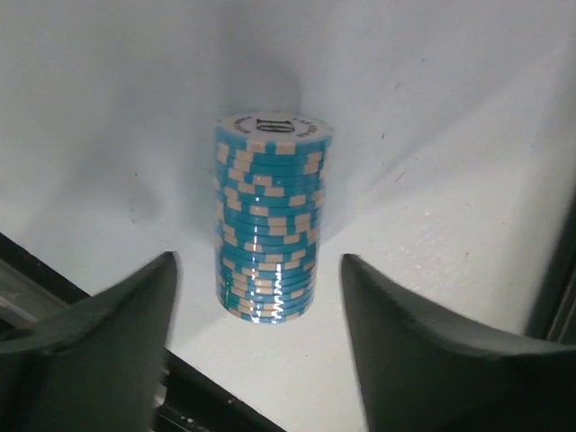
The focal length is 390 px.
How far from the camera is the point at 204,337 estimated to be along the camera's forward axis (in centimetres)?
18.9

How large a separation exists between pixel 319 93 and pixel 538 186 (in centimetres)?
10.6

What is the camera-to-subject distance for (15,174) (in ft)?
0.469

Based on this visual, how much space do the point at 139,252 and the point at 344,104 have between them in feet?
0.345

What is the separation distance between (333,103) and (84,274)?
0.129 metres

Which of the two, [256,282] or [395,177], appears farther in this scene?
[395,177]

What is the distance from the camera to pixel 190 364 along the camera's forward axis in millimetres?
196

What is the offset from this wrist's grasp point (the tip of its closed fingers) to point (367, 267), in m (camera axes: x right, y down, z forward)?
(0.038, -0.001, -0.022)

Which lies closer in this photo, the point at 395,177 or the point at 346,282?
the point at 346,282

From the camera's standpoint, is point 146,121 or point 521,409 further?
point 146,121

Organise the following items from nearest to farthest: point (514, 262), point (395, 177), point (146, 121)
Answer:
point (146, 121)
point (395, 177)
point (514, 262)

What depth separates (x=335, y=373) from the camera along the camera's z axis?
211 mm

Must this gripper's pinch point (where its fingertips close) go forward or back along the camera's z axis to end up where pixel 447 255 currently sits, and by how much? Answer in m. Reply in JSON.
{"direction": "forward", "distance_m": 0.036}

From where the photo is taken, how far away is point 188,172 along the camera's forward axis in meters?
0.152

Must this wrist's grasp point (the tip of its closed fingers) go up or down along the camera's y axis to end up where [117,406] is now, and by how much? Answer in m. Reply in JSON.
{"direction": "down", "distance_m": 0.025}

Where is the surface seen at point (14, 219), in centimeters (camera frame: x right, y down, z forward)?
(-11.3, 0.1, 15.1)

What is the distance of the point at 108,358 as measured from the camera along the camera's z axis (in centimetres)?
8.0

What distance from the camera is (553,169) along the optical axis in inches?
6.74

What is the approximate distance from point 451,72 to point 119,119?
0.125 m

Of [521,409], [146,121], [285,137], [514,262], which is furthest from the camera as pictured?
[514,262]

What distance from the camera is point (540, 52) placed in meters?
0.148

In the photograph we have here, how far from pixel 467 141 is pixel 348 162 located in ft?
0.160

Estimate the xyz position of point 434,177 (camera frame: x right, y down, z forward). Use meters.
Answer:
(0.061, -0.016, 0.166)

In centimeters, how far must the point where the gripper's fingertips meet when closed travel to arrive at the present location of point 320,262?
4.0

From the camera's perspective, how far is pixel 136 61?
0.132 m

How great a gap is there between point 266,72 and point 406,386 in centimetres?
10.9

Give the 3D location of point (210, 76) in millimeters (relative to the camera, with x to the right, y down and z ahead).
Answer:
(-28, -50, 137)
